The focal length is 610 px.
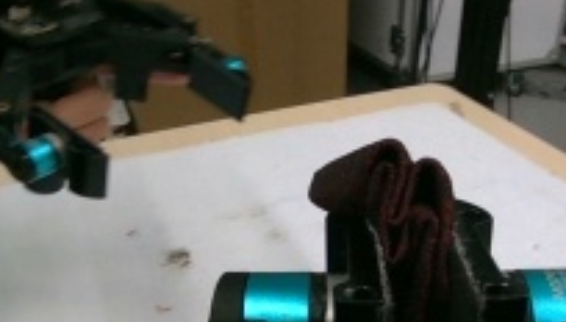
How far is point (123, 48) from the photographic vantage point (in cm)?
31.8

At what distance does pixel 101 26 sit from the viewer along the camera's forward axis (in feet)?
1.040

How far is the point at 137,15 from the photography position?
0.334 m

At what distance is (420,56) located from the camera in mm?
1395

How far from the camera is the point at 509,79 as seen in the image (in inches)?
99.01

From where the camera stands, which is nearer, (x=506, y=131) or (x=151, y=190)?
(x=151, y=190)

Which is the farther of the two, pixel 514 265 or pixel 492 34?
pixel 492 34

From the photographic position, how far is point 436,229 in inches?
3.72

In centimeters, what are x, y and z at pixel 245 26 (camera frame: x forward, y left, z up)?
(199.6, 11.2, 42.2)

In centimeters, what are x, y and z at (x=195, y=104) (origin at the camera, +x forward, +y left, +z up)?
(203.6, 27.8, 17.9)

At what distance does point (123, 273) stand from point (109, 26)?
182mm

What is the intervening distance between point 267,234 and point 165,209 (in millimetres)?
92

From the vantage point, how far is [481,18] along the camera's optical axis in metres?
1.405

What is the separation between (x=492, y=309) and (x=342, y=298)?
0.065 feet

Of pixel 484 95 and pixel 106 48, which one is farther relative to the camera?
pixel 484 95

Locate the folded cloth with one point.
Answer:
(398, 192)

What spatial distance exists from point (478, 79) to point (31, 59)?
4.293 ft

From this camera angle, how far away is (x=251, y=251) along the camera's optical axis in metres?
0.445
